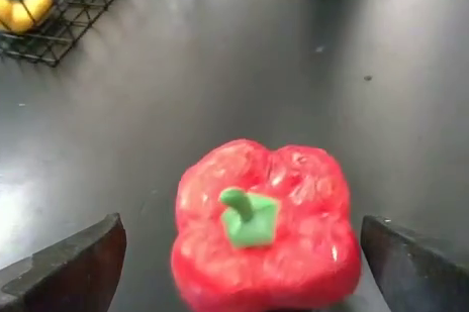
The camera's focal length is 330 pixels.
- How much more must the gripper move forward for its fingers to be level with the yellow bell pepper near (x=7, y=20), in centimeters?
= 25.3
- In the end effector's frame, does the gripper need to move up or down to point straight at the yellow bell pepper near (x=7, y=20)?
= up
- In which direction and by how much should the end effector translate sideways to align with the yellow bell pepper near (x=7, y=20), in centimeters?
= 21.6 to the left
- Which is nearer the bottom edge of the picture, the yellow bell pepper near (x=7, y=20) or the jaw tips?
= the jaw tips
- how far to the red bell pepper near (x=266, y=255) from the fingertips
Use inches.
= 0.5
